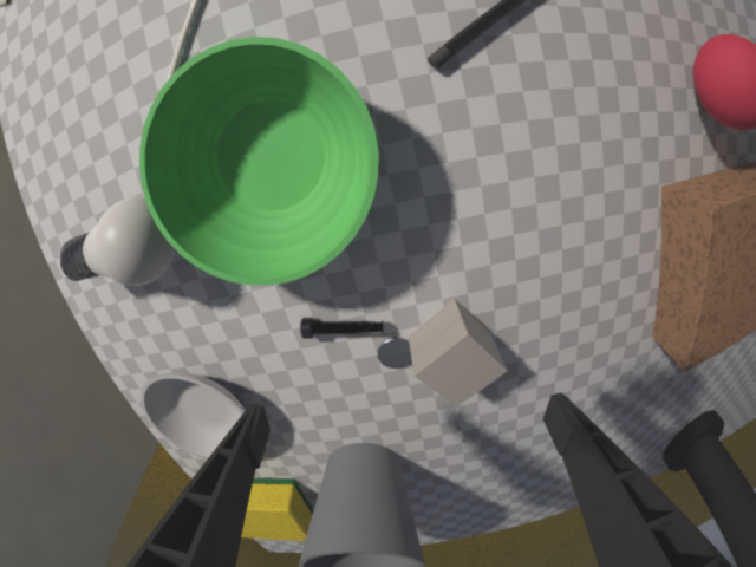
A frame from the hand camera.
The left/right gap between the gripper fingers and the cube at (455, 354) measures 2.7 centimeters right.
Relative to the gripper, the cup is on the left.
The left-right offset of the pencil with respect to the end effector is 3.1 centimeters right.
The sideways correction needed to align the end effector with the bowl at (259, 161) is 6.8 centimeters left.
For the bulb versus the bowl at (190, 411), the item nearer the tool tip is the bulb.
Only counting the approach direction, the bolt is forward of the fingertip plane by 8.1 centimeters.
Looking down the gripper's axis, the fingertips are behind the bowl at (259, 161) by 8.2 centimeters.
Getting the fingertips onto pixel (324, 173) requires moving 3.6 centimeters left, 7.1 centimeters up and 8.1 centimeters forward.
